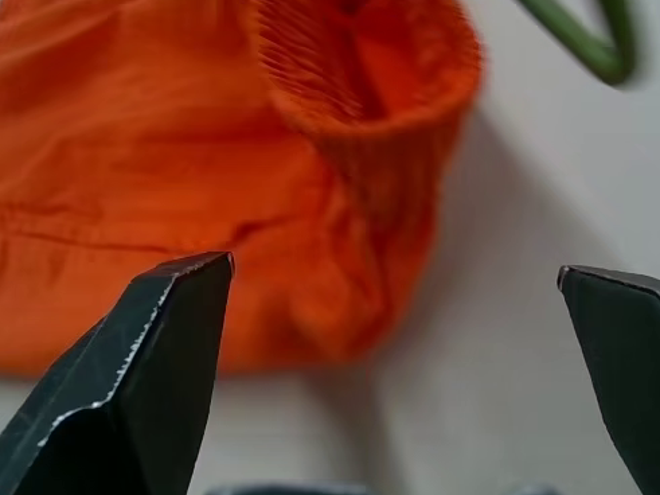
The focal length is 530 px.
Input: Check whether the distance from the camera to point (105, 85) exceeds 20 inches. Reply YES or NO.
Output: NO.
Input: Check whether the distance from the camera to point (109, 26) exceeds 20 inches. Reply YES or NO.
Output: NO.
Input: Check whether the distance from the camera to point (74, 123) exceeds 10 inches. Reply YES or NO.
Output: NO.
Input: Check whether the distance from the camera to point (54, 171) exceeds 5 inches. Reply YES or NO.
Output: YES.
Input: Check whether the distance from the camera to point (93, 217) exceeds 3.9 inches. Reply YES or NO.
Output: YES.
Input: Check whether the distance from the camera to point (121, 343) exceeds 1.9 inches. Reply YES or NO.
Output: YES.
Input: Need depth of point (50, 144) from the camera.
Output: 8.2 inches.
